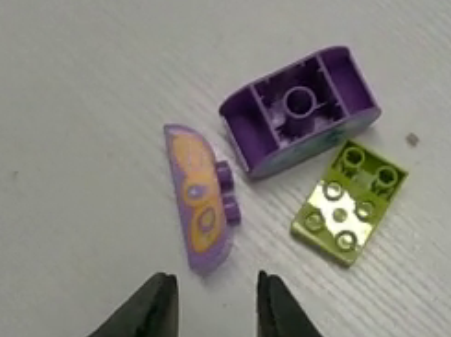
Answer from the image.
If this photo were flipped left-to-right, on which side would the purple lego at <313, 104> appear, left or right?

left

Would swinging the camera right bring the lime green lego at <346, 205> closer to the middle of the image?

yes

